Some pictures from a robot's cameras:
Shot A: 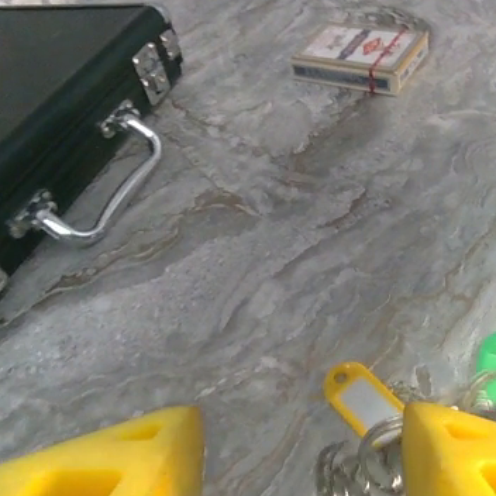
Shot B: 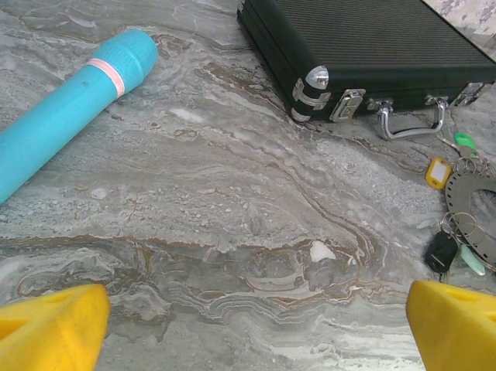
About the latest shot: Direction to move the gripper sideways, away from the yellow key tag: left.
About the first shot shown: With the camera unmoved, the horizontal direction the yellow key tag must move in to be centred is left.
